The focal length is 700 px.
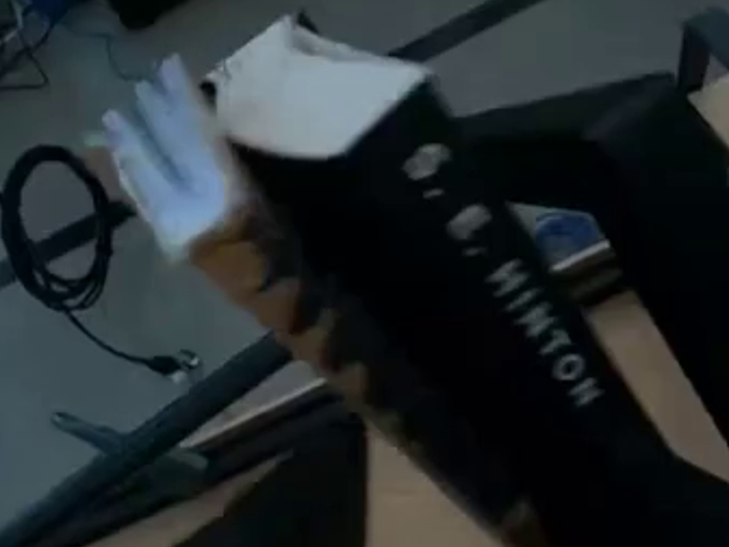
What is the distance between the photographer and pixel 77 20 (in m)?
1.893

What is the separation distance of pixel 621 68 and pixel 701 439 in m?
1.135

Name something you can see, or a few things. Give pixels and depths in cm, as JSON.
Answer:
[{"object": "dark book", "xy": [419, 298], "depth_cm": 8.3}]

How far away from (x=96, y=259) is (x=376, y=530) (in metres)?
1.189

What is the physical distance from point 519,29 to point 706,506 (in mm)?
1482

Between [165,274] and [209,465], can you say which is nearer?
[209,465]

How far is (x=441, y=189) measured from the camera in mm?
77

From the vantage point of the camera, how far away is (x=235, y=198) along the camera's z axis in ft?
0.236

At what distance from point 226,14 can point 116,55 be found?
295 mm

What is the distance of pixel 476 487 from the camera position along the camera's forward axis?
0.322ft

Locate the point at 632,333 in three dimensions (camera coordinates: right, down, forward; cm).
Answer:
(14.0, 3.1, 35.8)

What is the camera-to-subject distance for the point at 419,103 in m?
0.074

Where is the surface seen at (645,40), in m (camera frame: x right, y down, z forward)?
(0.530, -0.438, 1.322)

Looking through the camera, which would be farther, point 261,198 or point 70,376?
point 70,376

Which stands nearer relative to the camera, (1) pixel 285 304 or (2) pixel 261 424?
(1) pixel 285 304

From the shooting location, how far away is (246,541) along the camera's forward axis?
0.065 m

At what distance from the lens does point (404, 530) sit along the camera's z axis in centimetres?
34.0

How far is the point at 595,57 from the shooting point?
1338 millimetres
